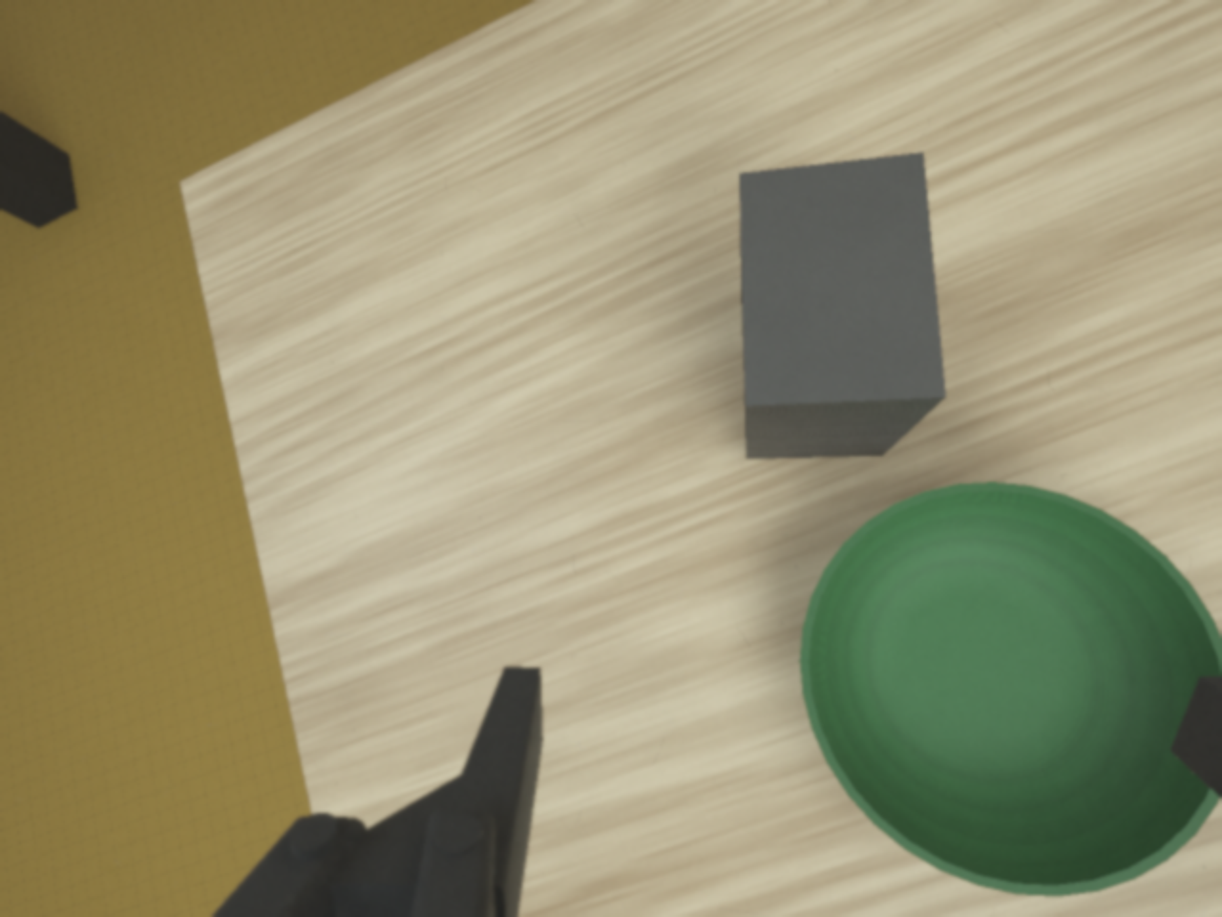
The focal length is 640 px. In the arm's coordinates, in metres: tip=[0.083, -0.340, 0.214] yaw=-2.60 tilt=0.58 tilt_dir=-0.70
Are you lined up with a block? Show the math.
Block: pixel (837, 308)
Going straight down, the gripper lands at: (793, 635)
Error right in the image ≈ 0.009 m
Error up in the image ≈ 0.095 m
Image right, in the arm's axes = (cos(yaw), sin(yaw)) = (cos(-2.60), sin(-2.60)) = (-0.857, -0.516)
Image up, in the arm's axes = (-sin(yaw), cos(yaw)) = (0.516, -0.857)
Move = error right * image right + error up * image up = 0.009 * (-0.857, -0.516) + 0.095 * (0.516, -0.857) = (0.041, -0.086) m
New position = tip + move = (0.083, -0.340) + (0.041, -0.086) = (0.124, -0.426) m
Length of the move = sqrt(0.041^2 + (-0.086)^2) = 0.095 m
Lined up (within 0.02 m)? 0.095 >= 0.02, so no
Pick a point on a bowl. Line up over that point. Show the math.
Bowl: pixel (1011, 686)
Going straight down, the gripper lands at: (793, 635)
Error right in the image ≈ 0.071 m
Error up in the image ≈ -0.014 m
Image right, in the arm's axes = (cos(yaw), sin(yaw)) = (cos(-2.60), sin(-2.60)) = (-0.857, -0.516)
Image up, in the arm's axes = (-sin(yaw), cos(yaw)) = (0.516, -0.857)
Move = error right * image right + error up * image up = 0.071 * (-0.857, -0.516) + (-0.014) * (0.516, -0.857) = (-0.068, -0.025) m
New position = tip + move = (0.083, -0.340) + (-0.068, -0.025) = (0.015, -0.365) m
Length of the move = sqrt((-0.068)^2 + (-0.025)^2) = 0.072 m
Lined up before moving (within 0.02 m)? 0.072 >= 0.02, so no
